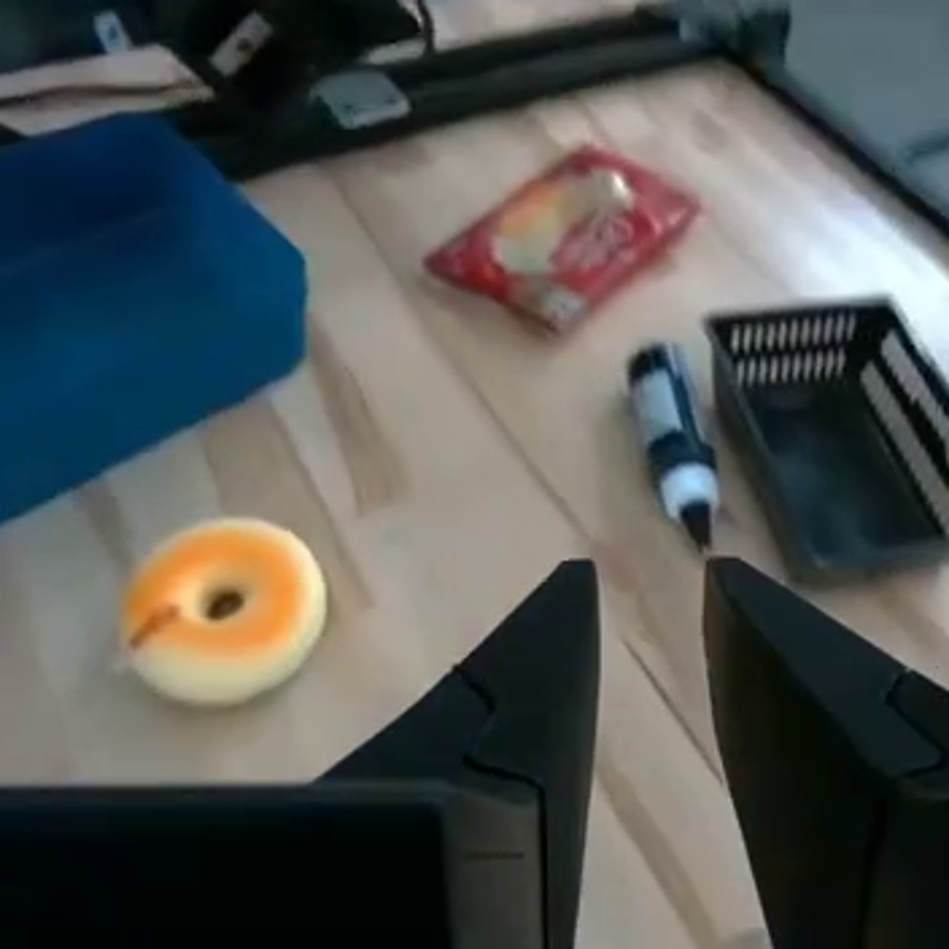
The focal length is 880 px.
Would the orange donut be in the half of this photo touching the neighbouring image if the neighbour went on the left? yes
If a waterline drawn on the image rose steadily from its bottom edge, which of the red snack packet seen at [545, 257] or the orange donut would it reach last? the red snack packet
If the orange donut got shoved away from the red snack packet seen at [545, 257], would it move to the right from the camera's view? no
Would the black basket seen at [888, 489] sit on the left once the photo is rotated through 180 degrees? yes
